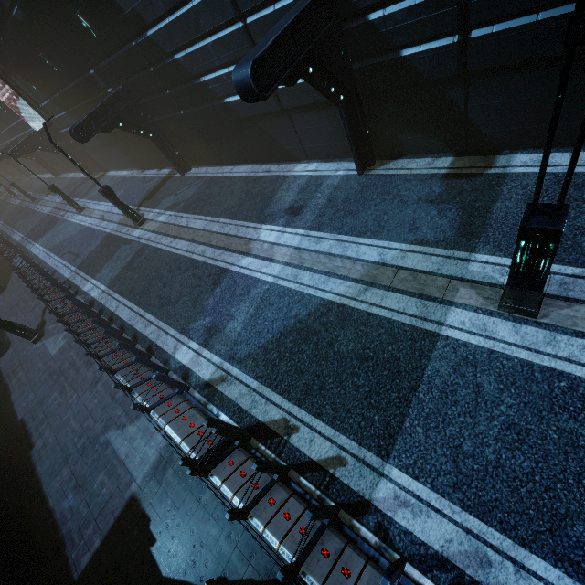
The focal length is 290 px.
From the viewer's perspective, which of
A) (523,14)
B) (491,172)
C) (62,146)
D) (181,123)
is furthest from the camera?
(62,146)

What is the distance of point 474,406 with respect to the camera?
5301 mm

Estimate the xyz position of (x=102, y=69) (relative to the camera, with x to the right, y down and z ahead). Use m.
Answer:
(-9.25, -10.89, 14.26)

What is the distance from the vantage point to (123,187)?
21781 millimetres

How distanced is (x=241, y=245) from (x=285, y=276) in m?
2.88

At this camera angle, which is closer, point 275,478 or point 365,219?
point 275,478

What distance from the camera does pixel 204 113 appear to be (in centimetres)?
1313

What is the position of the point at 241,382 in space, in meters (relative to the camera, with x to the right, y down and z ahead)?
(-1.35, 2.39, 7.76)

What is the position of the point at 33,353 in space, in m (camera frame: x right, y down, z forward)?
(-12.11, 2.84, 13.67)

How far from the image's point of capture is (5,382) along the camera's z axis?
13.3 m

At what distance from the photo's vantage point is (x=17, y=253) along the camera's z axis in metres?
21.0

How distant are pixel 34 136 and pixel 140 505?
31.8 meters

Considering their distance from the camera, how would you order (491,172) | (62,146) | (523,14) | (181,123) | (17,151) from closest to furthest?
1. (523,14)
2. (491,172)
3. (181,123)
4. (17,151)
5. (62,146)

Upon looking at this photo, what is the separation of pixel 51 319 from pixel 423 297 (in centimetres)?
1725

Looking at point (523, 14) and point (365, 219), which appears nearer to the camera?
point (523, 14)

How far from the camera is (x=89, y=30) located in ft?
42.1

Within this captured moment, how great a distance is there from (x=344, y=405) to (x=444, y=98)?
8383 mm

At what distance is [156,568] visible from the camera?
6129 mm

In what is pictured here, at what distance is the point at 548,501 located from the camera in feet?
14.1

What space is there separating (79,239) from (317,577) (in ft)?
74.3

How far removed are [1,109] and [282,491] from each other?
4167cm

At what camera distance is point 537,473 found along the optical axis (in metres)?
4.50
